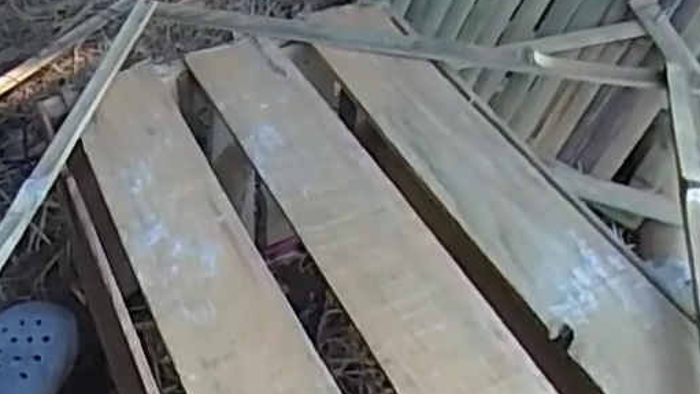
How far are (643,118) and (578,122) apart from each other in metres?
0.070

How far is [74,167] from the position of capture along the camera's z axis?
0.625 m

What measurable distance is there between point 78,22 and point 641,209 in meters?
0.819

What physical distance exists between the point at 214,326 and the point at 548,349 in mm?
225

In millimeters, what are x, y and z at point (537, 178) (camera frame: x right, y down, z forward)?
(145, -19, 667)

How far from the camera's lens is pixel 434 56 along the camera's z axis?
2.441 ft

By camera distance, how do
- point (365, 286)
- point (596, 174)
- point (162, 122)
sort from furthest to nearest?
point (596, 174), point (162, 122), point (365, 286)

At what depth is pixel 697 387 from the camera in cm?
56.4

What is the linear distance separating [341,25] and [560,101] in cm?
36.1

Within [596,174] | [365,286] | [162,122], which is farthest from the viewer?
[596,174]

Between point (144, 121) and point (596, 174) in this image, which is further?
point (596, 174)

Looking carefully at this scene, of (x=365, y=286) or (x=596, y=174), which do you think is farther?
(x=596, y=174)

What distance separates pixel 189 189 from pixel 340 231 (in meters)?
0.123

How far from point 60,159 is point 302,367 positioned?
25.3 cm

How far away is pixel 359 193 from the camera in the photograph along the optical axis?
62.8 centimetres

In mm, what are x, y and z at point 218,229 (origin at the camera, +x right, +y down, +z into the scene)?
(-102, 24, 596)

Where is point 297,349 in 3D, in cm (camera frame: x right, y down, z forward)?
(-3.8, 10.0, 54.4)

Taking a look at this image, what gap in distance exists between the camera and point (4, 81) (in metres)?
1.046

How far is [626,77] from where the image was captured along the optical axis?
73.0cm

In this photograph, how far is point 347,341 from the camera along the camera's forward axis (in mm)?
888

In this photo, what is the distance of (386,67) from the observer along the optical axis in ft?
2.391

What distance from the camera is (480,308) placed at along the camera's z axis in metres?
0.576
